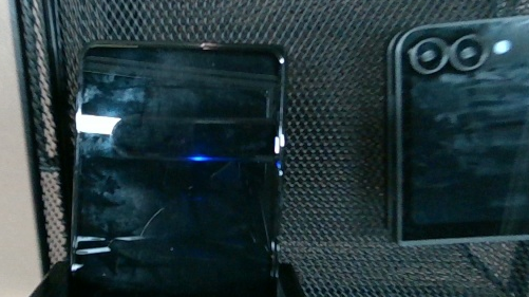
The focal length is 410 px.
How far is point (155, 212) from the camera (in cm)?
13.7
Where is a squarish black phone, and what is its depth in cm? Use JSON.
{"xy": [472, 144], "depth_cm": 14.7}
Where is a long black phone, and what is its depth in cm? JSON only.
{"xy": [176, 183], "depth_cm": 13.7}
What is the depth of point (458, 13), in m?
0.17
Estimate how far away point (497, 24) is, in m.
0.14
